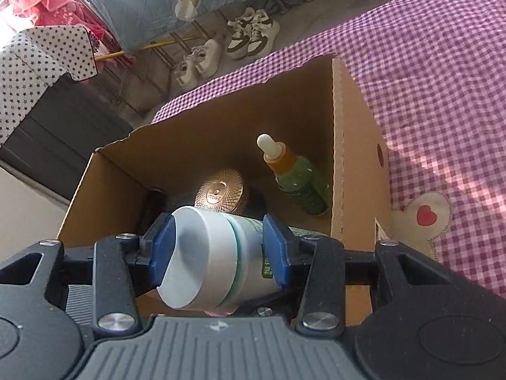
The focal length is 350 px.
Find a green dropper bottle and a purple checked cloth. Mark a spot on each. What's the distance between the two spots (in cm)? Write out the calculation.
Green dropper bottle: pixel (296, 177), depth ≈ 24.6 cm
Purple checked cloth: pixel (479, 99), depth ≈ 22.9 cm
Offset in the image plane ≈ 16.9 cm
Depth offset = 24.6 - 22.9 = 1.7 cm
Total distance = sqrt(offset in the image plane^2 + depth offset^2) = sqrt(16.9^2 + 1.7^2) = 17.0 cm
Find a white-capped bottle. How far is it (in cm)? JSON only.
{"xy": [203, 263], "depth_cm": 12.4}
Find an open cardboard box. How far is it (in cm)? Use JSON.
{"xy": [208, 132], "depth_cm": 30.6}
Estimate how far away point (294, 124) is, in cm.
27.1
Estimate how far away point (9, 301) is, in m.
0.055
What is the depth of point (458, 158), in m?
0.219
